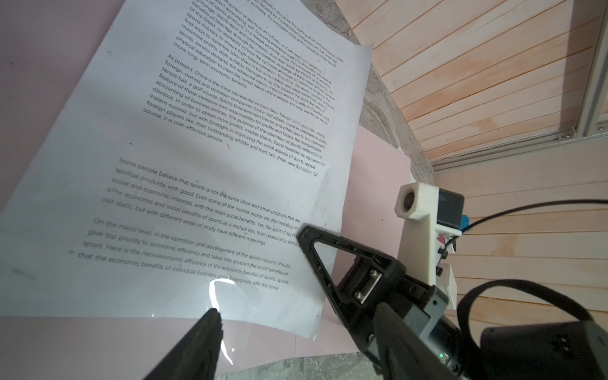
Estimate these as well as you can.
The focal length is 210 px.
**pointing line of jaws within 39 mm of the sheet @ (195,152)
(A) No
(B) Yes**
A

**If I'm looking through this camera, how far away is the sheet @ (195,152)?
(A) 94 mm
(B) 51 mm
(C) 313 mm
(D) 171 mm**
D

